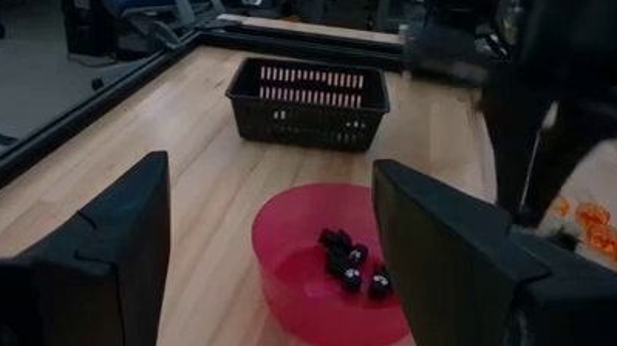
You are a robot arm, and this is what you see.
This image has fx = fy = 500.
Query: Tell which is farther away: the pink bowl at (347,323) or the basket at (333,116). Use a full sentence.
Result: Of the pink bowl at (347,323) and the basket at (333,116), the more distant from the viewpoint is the basket.
